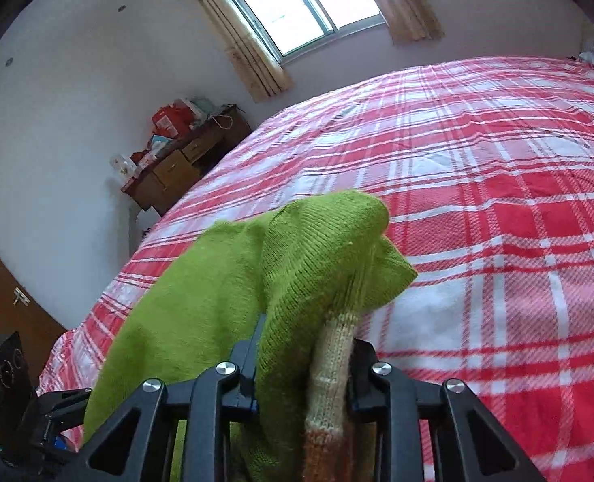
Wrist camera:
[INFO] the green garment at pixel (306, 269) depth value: 8.7cm
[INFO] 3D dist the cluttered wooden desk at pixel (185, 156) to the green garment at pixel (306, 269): 184.8cm
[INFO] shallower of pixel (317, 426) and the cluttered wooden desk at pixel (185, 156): pixel (317, 426)
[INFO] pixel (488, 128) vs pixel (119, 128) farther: pixel (119, 128)
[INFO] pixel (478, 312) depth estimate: 9.5cm
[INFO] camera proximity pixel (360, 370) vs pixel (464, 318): pixel (360, 370)
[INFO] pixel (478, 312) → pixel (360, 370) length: 7.1cm
